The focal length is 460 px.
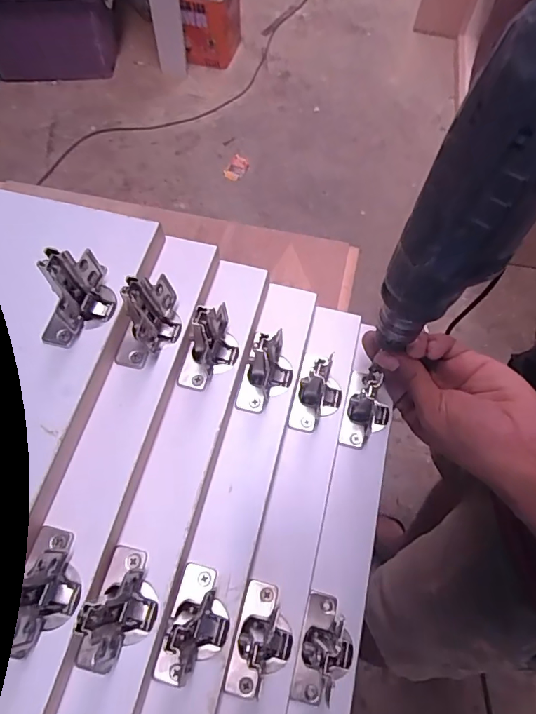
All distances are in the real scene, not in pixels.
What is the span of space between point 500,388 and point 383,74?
2.029m

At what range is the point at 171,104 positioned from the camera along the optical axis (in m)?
1.840

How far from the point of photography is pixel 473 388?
34.1 cm

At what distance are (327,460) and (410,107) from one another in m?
1.917

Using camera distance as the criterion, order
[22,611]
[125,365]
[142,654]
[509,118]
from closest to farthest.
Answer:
[509,118] → [22,611] → [142,654] → [125,365]

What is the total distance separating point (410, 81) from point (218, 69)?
804 mm

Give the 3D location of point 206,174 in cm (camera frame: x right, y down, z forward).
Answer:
(-22.8, -67.8, 169.3)

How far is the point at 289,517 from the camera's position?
33.5cm

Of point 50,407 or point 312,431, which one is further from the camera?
point 312,431

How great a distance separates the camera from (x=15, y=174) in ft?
5.350

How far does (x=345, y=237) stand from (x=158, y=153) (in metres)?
0.780

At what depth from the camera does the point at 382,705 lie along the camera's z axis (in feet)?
3.250

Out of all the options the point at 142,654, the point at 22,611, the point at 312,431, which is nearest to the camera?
the point at 22,611

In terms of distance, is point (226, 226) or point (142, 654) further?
point (226, 226)

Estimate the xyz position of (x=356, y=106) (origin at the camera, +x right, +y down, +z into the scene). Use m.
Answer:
(0.357, -1.014, 1.849)

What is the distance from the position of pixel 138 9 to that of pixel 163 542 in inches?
105.25

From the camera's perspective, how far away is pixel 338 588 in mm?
324

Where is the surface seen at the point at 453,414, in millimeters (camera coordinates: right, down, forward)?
(128, 39, 315)

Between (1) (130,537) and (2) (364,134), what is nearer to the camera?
(1) (130,537)

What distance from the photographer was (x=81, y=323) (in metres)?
0.301

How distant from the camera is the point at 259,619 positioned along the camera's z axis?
0.297 meters

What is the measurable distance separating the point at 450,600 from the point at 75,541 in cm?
38.9

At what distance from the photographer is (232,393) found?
0.327 metres
